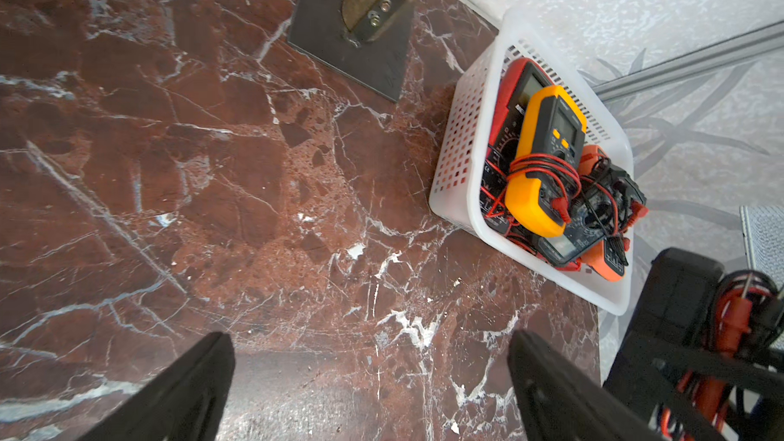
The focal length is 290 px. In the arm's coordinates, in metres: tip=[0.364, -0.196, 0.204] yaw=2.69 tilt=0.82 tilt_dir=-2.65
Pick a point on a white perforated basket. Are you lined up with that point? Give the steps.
White perforated basket: pixel (519, 41)
Going straight down, the gripper lands at: (254, 276)
Offset right in the picture ≈ 0.281 m
Offset up in the picture ≈ 0.256 m
Picture right, in the arm's axes = (cos(yaw), sin(yaw)) = (cos(2.69), sin(2.69)) = (-0.900, 0.436)
Picture up, in the arm's axes = (-sin(yaw), cos(yaw)) = (-0.436, -0.900)
Move = offset right × picture right + offset up × picture up = 0.281 × (-0.900, 0.436) + 0.256 × (-0.436, -0.900) = (-0.365, -0.108) m
Goal = tip + move = (0.364, -0.196) + (-0.365, -0.108) = (-0.001, -0.304) m
Distance to move = √((-0.365)² + (-0.108)²) = 0.381 m
Lined up (within 0.02 m)? 0.381 ≥ 0.02, so no
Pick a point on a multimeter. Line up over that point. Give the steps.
Multimeter: pixel (553, 129)
Going straight down, the gripper lands at: (254, 276)
Offset right in the picture ≈ 0.248 m
Offset up in the picture ≈ 0.130 m
Picture right, in the arm's axes = (cos(yaw), sin(yaw)) = (cos(2.69), sin(2.69)) = (-0.900, 0.436)
Picture up, in the arm's axes = (-sin(yaw), cos(yaw)) = (-0.436, -0.900)
Move = offset right × picture right + offset up × picture up = 0.248 × (-0.900, 0.436) + 0.130 × (-0.436, -0.900) = (-0.280, -0.009) m
Goal = tip + move = (0.364, -0.196) + (-0.280, -0.009) = (0.084, -0.205) m
Distance to move = √((-0.280)² + (-0.009)²) = 0.280 m
Already lined up (within 0.02 m)? 0.280 ≥ 0.02, so no
